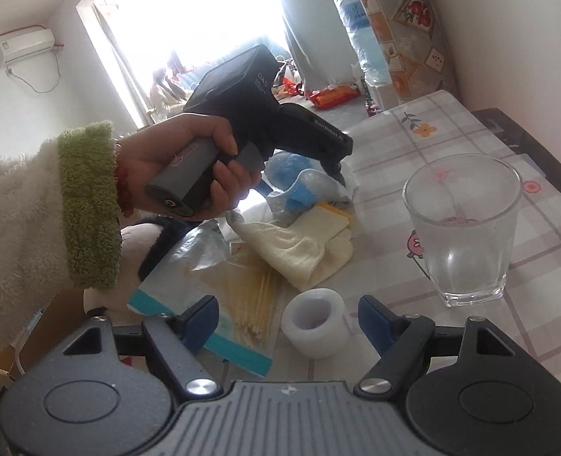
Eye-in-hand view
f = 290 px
(1) What's the depth of point (94, 14) in this frame? Reply in plain English.
Solution: Point (94, 14) has a depth from the camera of 226.7 cm.
(2) distance camera point (424, 106)
Reply in plain English.
Solution: Point (424, 106) sits 39.6 cm from the camera.
(3) depth of point (95, 392)
Reply in plain English.
Solution: The camera's distance to point (95, 392) comes out to 4.6 cm.
(4) Checking: how far is point (226, 279) from point (104, 250)? Reply in plain English.
Solution: The estimated distance from point (104, 250) to point (226, 279) is 9.8 cm.
(5) What depth would a depth sensor at the camera report for point (305, 334)? Reply in plain English.
Solution: Point (305, 334) sits 18.2 cm from the camera.
(6) How much further from the lens than point (104, 250) is point (502, 102)? Reply in plain English.
Solution: Measured from the camera, point (502, 102) sits behind point (104, 250) by 31.7 cm.
(7) From the camera, how far is point (226, 279)? Reply in plain English.
Solution: The camera's distance to point (226, 279) comes out to 23.0 cm.
(8) What is the Euclidean distance between point (502, 102) and point (305, 334)? Reply in plain English.
Solution: The actual distance between point (502, 102) and point (305, 334) is close to 66.5 cm.
